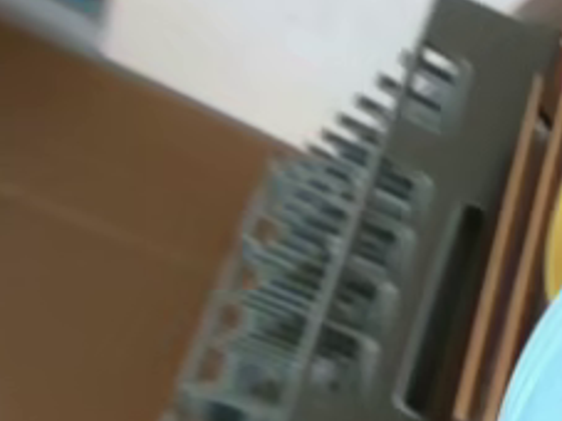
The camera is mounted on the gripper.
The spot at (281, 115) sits 116.2 centimetres from the camera.
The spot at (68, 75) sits 120.0 centimetres from the camera.
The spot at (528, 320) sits 44.2 centimetres from the camera.
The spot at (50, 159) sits 116.9 centimetres from the camera.
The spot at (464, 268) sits 52.5 centimetres from the camera.
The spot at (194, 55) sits 110.2 centimetres from the camera.
